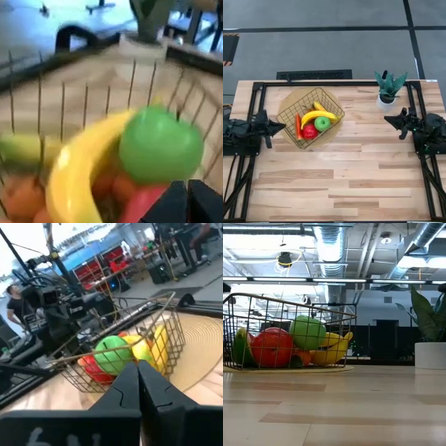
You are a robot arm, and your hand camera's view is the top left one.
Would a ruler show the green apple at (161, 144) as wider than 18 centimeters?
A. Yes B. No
B. No

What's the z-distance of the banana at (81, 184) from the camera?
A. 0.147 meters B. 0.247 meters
B. 0.247 meters

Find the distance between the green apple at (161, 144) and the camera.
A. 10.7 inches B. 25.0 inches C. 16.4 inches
A. 10.7 inches

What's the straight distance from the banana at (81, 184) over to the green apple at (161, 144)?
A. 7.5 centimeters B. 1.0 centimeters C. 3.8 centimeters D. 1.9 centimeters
A. 7.5 centimeters

